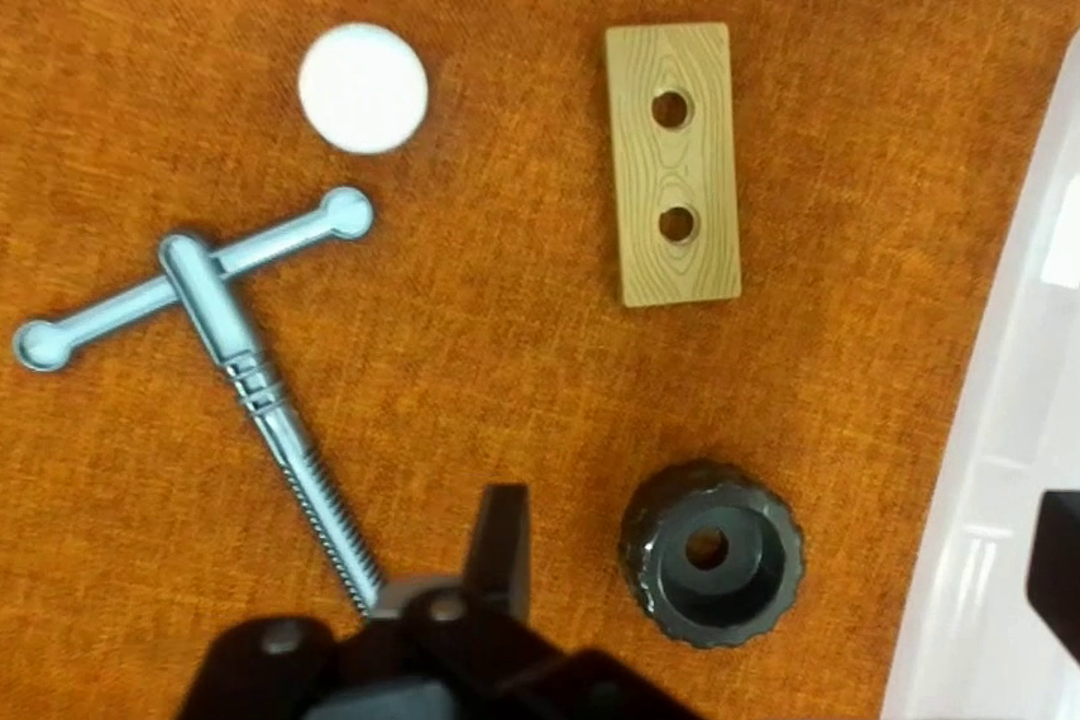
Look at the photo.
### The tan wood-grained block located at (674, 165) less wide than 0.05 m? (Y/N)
Y

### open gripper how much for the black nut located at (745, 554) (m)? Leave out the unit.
0.058

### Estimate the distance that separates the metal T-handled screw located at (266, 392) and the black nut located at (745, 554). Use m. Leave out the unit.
0.162

